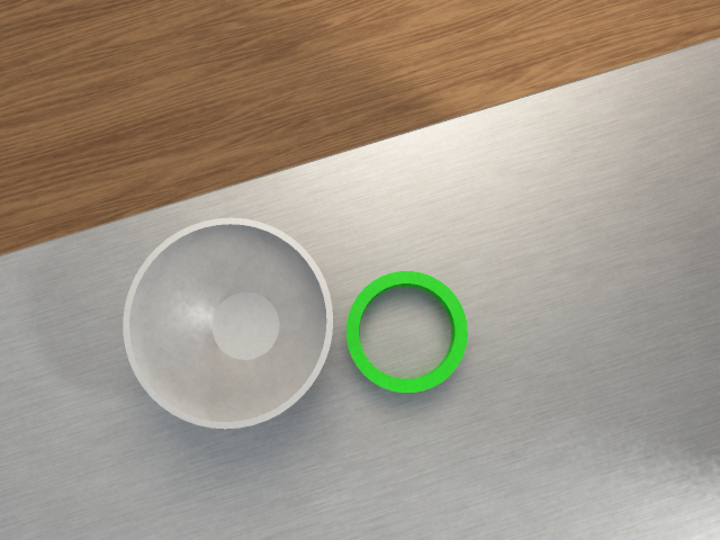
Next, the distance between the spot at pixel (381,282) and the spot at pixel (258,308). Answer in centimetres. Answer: Roughly 10.6 centimetres
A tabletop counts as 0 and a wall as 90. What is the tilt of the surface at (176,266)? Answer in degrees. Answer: Roughly 65 deg
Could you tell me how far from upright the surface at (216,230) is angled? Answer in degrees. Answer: Roughly 12 deg
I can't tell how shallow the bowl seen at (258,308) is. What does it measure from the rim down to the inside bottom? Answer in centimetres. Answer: Roughly 7.3 centimetres
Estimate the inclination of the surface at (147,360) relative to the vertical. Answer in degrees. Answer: Roughly 15 deg
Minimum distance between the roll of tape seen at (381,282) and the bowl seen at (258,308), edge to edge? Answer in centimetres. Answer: Roughly 2.4 centimetres
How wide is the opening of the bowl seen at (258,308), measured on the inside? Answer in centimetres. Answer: Roughly 14.2 centimetres
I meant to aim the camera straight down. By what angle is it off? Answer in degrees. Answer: Roughly 7 deg
